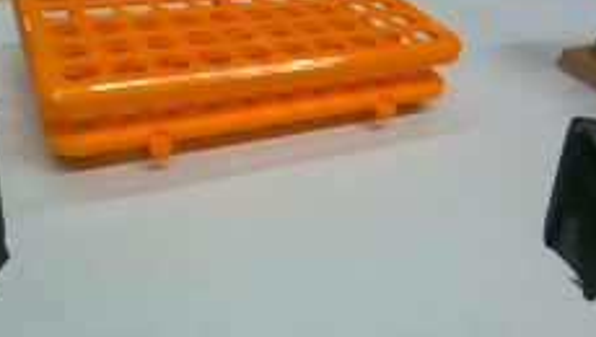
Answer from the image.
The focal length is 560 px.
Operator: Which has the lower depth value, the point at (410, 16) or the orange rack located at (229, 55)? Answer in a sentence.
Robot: The nearer one is the orange rack located at (229, 55).
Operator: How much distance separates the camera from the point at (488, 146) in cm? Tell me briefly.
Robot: Maybe 34.9cm.
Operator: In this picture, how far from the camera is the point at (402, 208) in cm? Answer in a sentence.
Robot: I'd say 29.0cm.
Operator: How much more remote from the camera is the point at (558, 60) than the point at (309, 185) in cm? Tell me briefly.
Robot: Around 16.0cm deeper.
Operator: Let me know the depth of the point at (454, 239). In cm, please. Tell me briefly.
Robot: Close to 28.0cm.
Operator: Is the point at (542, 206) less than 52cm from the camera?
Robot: Yep.
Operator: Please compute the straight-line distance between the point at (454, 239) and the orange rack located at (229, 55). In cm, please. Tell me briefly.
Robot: Estimated: 14.1cm.
